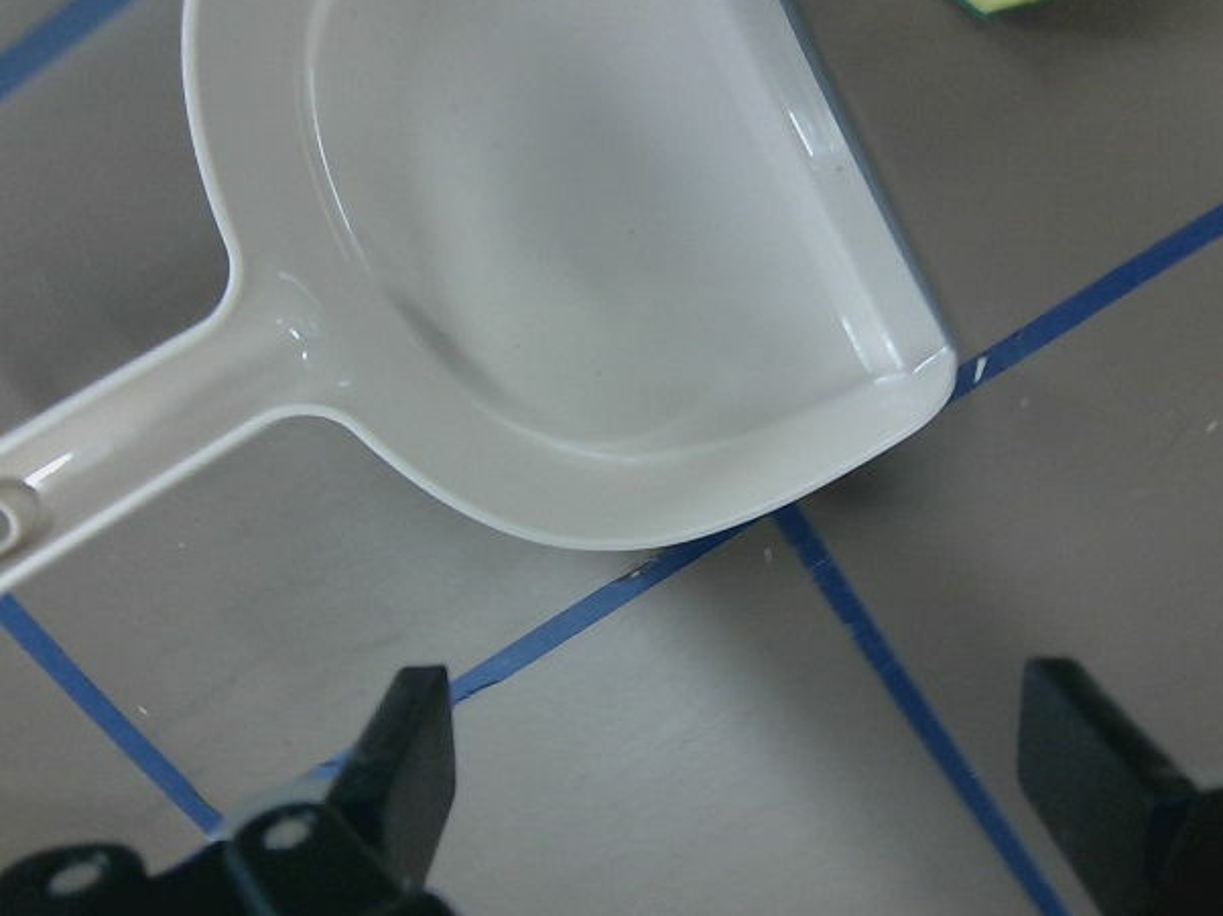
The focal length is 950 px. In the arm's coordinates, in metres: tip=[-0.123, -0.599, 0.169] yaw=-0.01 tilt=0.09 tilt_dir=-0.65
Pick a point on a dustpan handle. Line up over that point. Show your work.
Dustpan handle: pixel (106, 449)
Going straight down, the gripper lands at: (674, 434)
Error right in the image ≈ -0.143 m
Error up in the image ≈ 0.020 m
Image right, in the arm's axes = (cos(yaw), sin(yaw)) = (cos(-0.01), sin(-0.01)) = (1.000, -0.010)
Image up, in the arm's axes = (-sin(yaw), cos(yaw)) = (0.010, 1.000)
Move = error right × image right + error up × image up = -0.143 × (1.000, -0.010) + 0.020 × (0.010, 1.000) = (-0.143, 0.021) m
Target = tip + move = (-0.123, -0.599) + (-0.143, 0.021) = (-0.266, -0.578) m
Length of the move = √((-0.143)² + 0.021²) = 0.145 m
Lined up already (within 0.02 m)? 0.145 ≥ 0.02, so no
